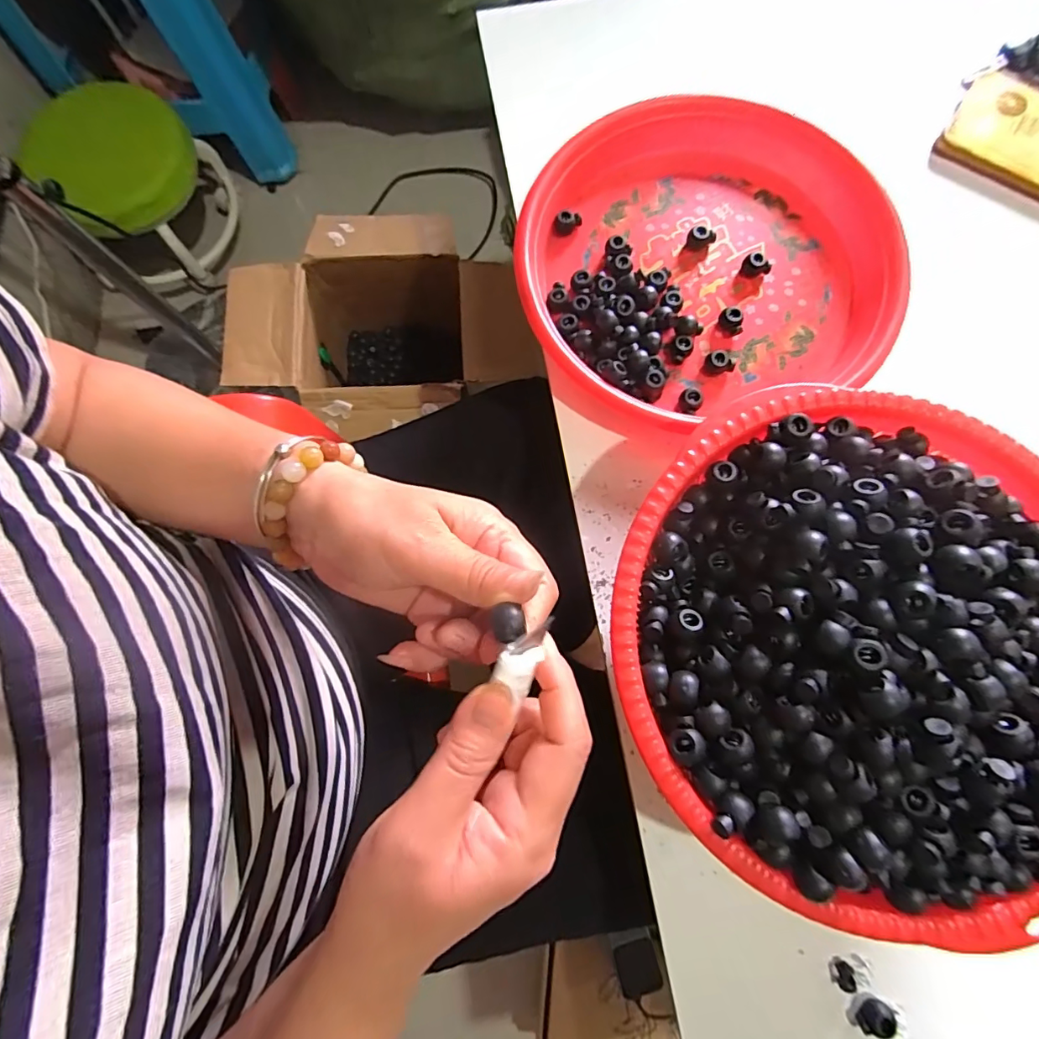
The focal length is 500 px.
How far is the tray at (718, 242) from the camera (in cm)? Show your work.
Opposite edges: (513, 270), (911, 270)
Actual span: about 27.6 cm
Span in the image = 911 - 513 = 398 px
Depth = focal length * actual span / span in the image = 500 * 27.6 / 398 = 34.7 cm
